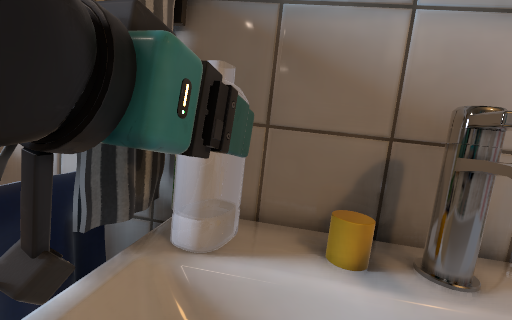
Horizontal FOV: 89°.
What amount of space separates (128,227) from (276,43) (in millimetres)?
325

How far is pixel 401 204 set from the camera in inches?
12.50

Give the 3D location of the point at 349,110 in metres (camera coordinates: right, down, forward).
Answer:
(0.113, -0.060, 0.315)

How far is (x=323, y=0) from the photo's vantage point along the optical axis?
1.007 ft

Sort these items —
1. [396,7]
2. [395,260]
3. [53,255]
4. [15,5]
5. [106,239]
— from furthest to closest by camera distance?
[106,239]
[396,7]
[395,260]
[53,255]
[15,5]

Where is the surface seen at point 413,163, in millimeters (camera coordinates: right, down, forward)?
(187, 4, 310)

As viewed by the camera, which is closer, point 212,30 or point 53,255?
point 53,255

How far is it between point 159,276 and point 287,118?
22.1 centimetres

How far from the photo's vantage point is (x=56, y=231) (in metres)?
0.27

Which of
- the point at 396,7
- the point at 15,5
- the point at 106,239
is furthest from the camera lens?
the point at 106,239

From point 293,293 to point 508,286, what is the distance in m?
0.21

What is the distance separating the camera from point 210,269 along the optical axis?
0.23m

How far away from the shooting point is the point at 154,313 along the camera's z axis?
0.698 feet

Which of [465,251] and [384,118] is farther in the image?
[384,118]

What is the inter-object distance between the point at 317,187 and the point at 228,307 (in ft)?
0.56

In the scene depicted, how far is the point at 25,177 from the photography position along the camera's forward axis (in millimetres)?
117

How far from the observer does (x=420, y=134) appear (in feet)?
1.00

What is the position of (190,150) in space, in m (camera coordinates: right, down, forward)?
(-0.035, -0.005, 0.140)

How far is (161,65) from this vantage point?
0.363 feet

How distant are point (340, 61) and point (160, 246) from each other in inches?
11.18

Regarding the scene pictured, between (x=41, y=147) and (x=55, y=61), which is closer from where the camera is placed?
(x=55, y=61)

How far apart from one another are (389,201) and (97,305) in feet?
1.01

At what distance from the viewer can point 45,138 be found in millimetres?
107
